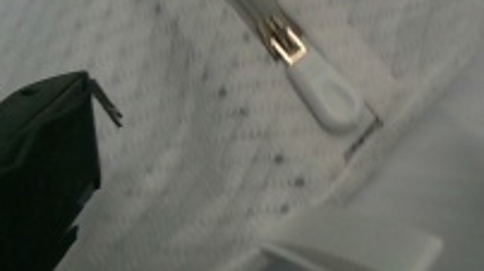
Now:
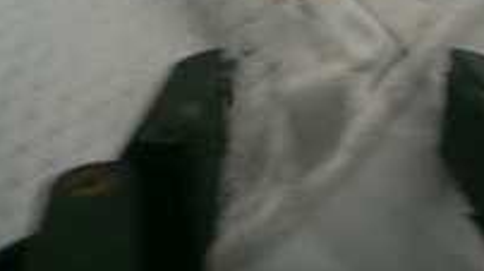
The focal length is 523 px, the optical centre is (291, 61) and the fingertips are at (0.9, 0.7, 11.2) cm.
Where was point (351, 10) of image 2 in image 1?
[331, 79]
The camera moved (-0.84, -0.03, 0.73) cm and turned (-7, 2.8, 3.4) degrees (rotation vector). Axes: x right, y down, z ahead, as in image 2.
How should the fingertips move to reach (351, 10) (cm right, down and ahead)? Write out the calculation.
Match in image 1: (331, 79)
Lens distortion: small
With the camera's turn undone = (331, 79) rotated by (7, -2.8, -3.4) degrees = (305, 13)
Disparity in x = 305 - 351 = -46 px
Pixels from centre = 305 - 291 = 14 px
Depth = (focal length × move right - pixels from centre × move ahead) / disparity = (523 × (-0.84) - 14 × 0.73) / (-46) = (-439.32 - 10.22) / (-46) = -449.54 / (-46) = 9.8 cm
Right of the camera = (x - centre x) × depth / focal length = (351 - 291) × 9.8 / 523 = 1.1 cm
Down from the camera = (y - centre y) × depth / focal length = (10 - 61) × 9.8 / 523 = -1.0 cm
From the fingertips = (right, down, depth) - fingertips = (1.1, -1.0, 9.8) - (0.9, 0.7, 11.2) = (0.2, -1.7, -1.4) cm
Between the fingers? no
